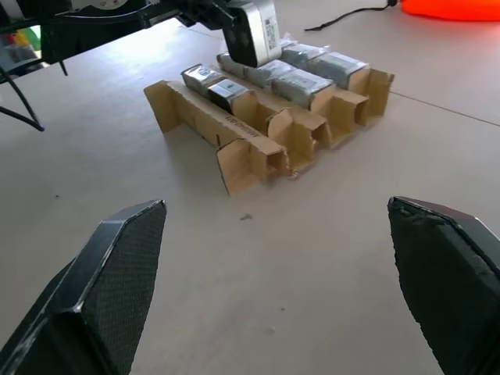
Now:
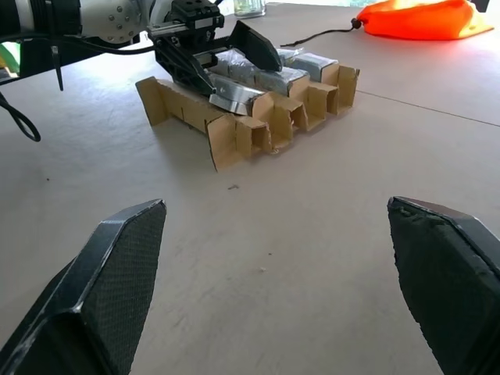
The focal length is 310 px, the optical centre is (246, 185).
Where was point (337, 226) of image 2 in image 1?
[357, 278]
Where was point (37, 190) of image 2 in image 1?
[47, 209]
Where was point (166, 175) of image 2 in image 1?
[176, 196]
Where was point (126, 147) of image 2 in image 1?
[137, 158]
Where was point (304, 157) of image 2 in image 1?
[325, 181]
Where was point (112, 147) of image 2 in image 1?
[123, 158]
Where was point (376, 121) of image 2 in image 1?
[409, 136]
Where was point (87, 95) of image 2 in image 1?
[100, 91]
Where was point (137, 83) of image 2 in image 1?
[146, 88]
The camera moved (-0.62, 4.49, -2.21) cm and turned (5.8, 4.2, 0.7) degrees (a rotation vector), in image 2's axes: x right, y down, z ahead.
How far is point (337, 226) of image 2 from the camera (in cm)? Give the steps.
In image 1: (357, 278)
Lens distortion: small
Corrected for the turn = (357, 278) rotated by (-5.8, -4.2, -0.7) degrees = (337, 309)
Parallax in y = 309 − 226 = 83 px
Pixels from centre = 309 − 185 = 124 px
Depth = (focal length × move down − pixels from centre × move ahead) / parallax = (310 × 4.49 − 124 × (-2.21)) / 83 = (1391.9 − (-274.04)) / 83 = 1665.94 / 83 = 20.1 cm
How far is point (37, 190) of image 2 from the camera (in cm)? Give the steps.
In image 1: (47, 209)
Lens distortion: small
Corrected for the turn = (47, 209) rotated by (-5.8, -4.2, -0.7) degrees = (11, 246)
Parallax in y = 246 − 190 = 56 px
Pixels from centre = 246 − 185 = 61 px
Depth = (focal length × move down − pixels from centre × move ahead) / parallax = (310 × 4.49 − 61 × (-2.21)) / 56 = (1391.9 − (-134.81)) / 56 = 1526.71 / 56 = 27.3 cm
